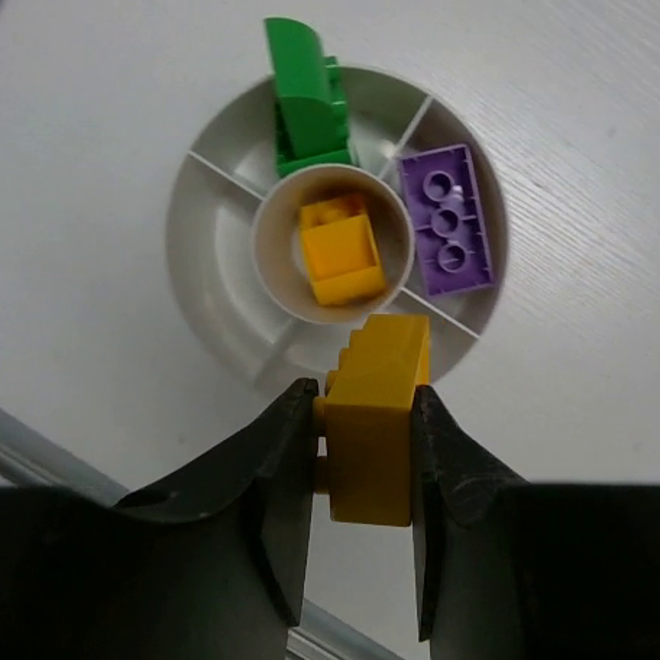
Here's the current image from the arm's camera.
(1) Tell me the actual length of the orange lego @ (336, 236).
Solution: 4.5 centimetres
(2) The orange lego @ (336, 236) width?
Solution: 3.1 centimetres
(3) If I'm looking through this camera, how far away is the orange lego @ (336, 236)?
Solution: 24.7 centimetres
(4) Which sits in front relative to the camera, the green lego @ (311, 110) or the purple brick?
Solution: The green lego
